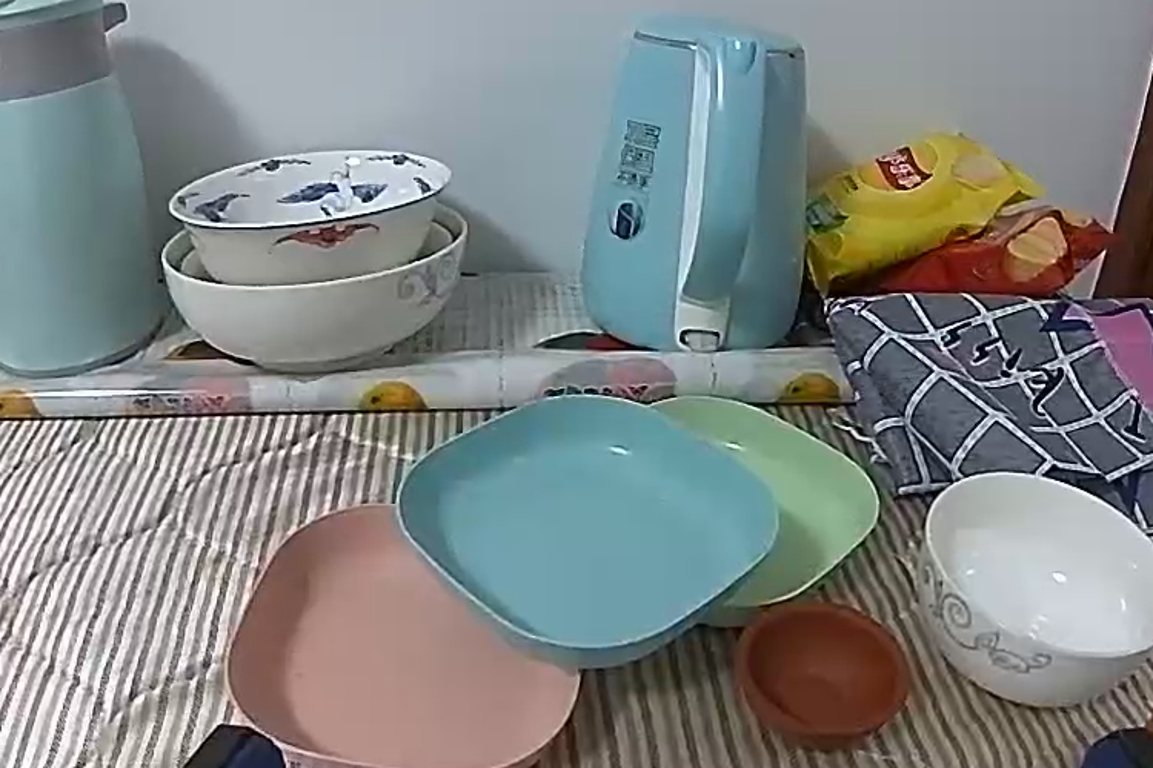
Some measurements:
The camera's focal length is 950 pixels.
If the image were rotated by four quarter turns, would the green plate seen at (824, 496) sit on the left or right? Right.
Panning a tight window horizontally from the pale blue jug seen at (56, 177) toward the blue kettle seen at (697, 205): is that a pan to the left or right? Right.
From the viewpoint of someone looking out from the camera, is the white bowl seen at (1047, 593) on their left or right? Right.
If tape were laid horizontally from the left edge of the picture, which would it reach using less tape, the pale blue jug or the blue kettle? The pale blue jug.
